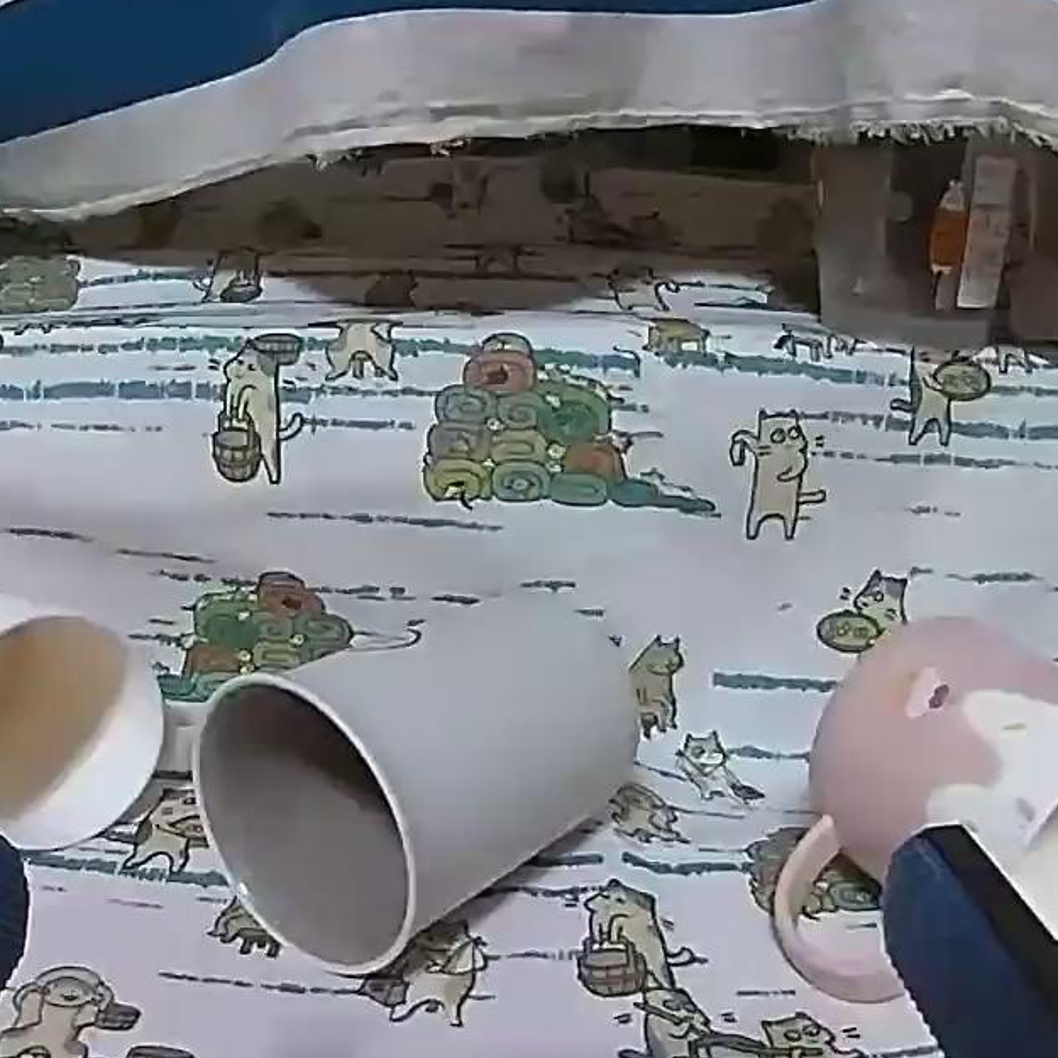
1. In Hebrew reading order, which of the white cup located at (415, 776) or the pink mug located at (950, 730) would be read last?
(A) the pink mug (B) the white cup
B
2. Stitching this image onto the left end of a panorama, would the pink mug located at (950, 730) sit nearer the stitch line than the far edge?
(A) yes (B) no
A
